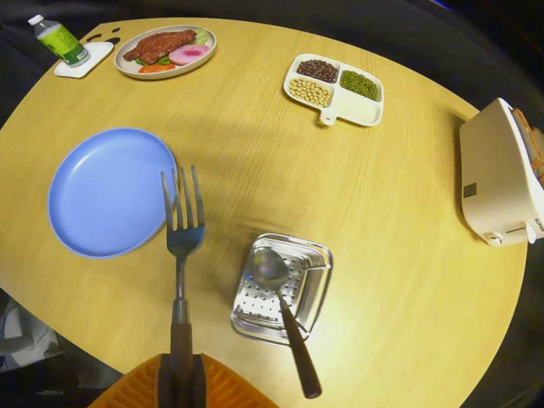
Q: Say the depth of the empty blue plate at (106, 190). Measure in cm. Number only.
A: 33.4
Q: How much farther from the camera is the surface at (215, 45) than the round wooden table at (396, 274) in cm? Number only.
A: 10.3
Q: From where this photo was taken, how far away is the surface at (337, 226) in cm? Number only.
A: 34.0
Q: Depth to the surface at (276, 215), please. Measure in cm. Number only.
A: 33.9
Q: What's the camera's distance to the surface at (41, 257) in cm? Number only.
A: 29.8
Q: So how far away from us is the surface at (377, 282) in this picture in cm? Number only.
A: 31.7
Q: Tell me how far into the scene the surface at (36, 230) sits, measured from the camera. Measure in cm. Number only.
A: 31.1
Q: Depth reading at the surface at (43, 170) in cm? Number only.
A: 34.7
